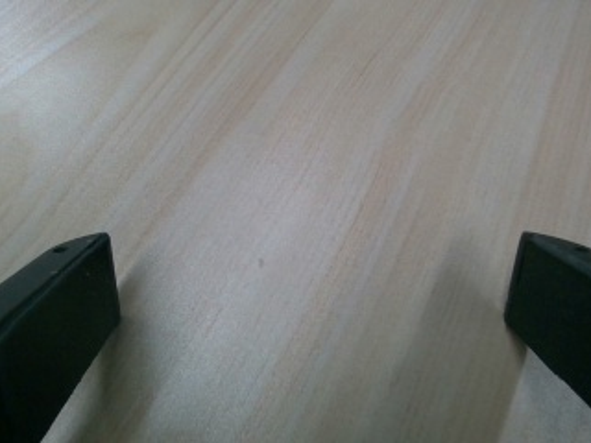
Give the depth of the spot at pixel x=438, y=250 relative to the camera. 10.8 cm.
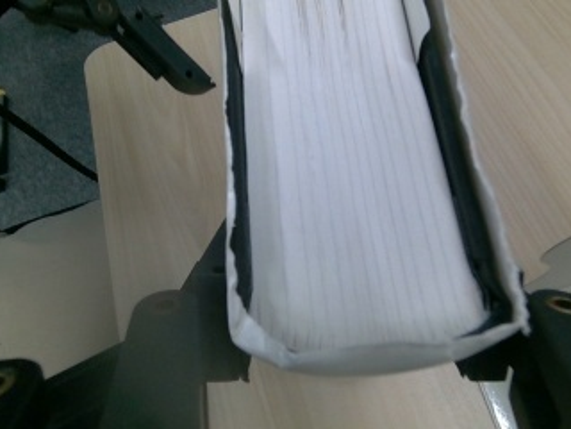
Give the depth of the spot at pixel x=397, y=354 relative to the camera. 6.7 cm.
